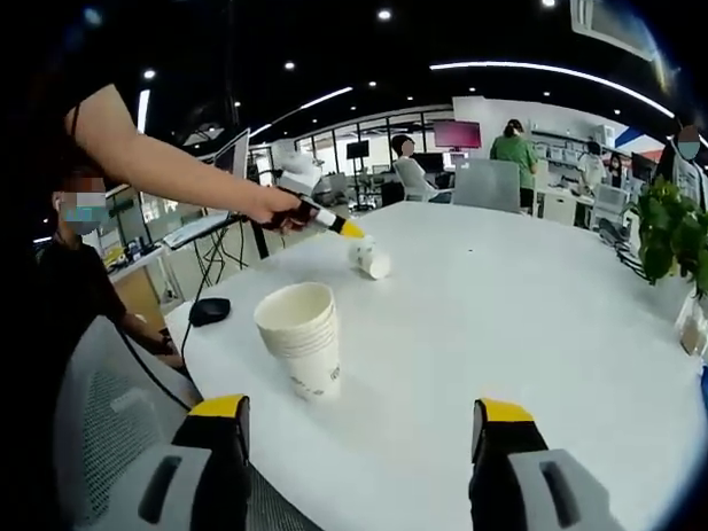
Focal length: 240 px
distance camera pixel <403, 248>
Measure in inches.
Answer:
24.1
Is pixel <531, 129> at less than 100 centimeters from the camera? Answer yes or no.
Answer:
no
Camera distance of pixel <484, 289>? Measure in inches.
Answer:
15.2
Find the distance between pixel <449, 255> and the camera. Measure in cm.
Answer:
54.0
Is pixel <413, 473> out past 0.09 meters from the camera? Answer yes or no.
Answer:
yes
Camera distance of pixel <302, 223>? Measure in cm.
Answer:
43.0
